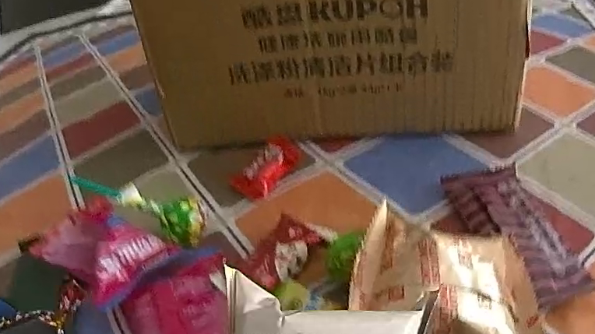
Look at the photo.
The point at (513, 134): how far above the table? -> 0.0 cm.
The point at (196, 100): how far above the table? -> 4.1 cm.
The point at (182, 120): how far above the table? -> 2.8 cm.
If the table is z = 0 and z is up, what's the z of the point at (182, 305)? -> 1.5 cm.
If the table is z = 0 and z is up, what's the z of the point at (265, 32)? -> 8.0 cm.
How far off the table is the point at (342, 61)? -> 5.7 cm.
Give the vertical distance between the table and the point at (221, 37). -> 8.1 cm.
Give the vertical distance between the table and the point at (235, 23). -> 8.9 cm.
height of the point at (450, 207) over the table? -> 0.0 cm.
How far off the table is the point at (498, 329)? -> 2.0 cm.
